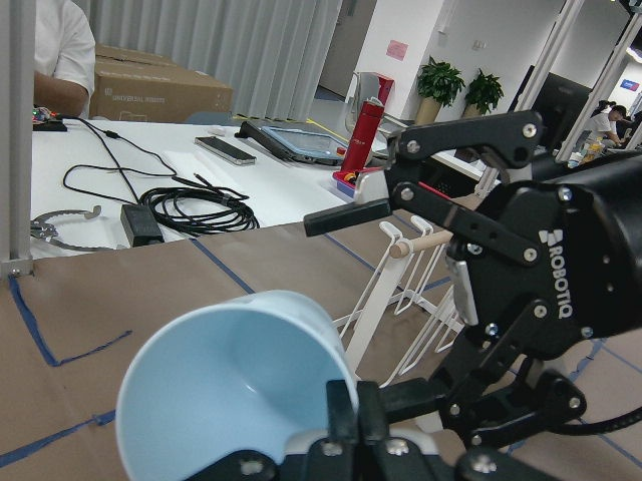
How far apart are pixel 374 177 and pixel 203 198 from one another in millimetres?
824

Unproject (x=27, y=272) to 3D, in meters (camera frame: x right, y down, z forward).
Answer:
(-0.317, 0.032, 0.497)

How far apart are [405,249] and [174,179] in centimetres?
71.8

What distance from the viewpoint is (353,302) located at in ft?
2.171

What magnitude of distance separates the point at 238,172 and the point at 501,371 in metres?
1.025

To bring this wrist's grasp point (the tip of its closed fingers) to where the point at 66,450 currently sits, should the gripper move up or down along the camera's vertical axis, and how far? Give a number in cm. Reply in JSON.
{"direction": "down", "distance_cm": 10.2}

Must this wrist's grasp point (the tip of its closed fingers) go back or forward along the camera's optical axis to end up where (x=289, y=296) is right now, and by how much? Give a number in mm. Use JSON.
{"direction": "forward", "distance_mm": 38}

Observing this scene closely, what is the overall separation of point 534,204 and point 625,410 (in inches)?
23.23

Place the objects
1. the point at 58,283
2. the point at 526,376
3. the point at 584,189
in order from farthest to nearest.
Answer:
1. the point at 58,283
2. the point at 526,376
3. the point at 584,189

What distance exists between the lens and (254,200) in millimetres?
1043

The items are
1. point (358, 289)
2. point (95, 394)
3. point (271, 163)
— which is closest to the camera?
point (95, 394)

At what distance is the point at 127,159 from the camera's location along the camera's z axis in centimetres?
103.5

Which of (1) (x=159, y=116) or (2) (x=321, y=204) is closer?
(2) (x=321, y=204)

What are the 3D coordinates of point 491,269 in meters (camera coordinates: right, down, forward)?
(0.073, 0.012, 0.204)

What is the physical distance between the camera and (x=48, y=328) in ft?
1.484

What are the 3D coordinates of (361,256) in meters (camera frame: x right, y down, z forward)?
(0.065, 0.023, 0.798)

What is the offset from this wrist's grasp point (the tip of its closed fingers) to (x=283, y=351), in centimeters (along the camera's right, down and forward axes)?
(-3.1, -0.7, 5.6)

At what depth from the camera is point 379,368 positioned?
55.0 centimetres

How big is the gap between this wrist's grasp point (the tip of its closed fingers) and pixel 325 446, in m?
0.049

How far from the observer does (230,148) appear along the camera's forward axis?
127.8 centimetres

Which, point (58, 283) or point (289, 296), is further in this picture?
point (58, 283)

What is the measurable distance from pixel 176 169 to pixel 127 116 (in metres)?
1.954

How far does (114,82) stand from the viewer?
258.0cm

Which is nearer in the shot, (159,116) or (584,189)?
(584,189)

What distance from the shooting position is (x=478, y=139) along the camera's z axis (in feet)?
0.637

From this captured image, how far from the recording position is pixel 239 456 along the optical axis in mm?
106

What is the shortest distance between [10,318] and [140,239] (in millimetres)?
299
